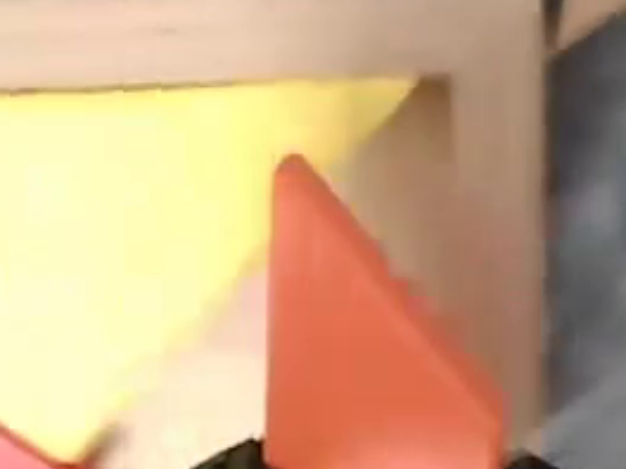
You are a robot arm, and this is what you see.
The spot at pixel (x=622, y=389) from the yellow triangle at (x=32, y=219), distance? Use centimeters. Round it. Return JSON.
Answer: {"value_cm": 8}
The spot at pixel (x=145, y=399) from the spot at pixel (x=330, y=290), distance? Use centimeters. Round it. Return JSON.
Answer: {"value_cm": 5}
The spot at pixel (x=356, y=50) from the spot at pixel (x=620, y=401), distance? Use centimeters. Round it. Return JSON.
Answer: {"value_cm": 6}
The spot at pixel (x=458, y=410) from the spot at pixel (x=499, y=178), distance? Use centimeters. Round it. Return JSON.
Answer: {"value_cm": 3}
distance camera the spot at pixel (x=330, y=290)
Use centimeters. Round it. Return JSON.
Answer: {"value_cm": 11}
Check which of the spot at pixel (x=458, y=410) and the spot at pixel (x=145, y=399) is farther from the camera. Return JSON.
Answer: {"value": "spot at pixel (x=145, y=399)"}
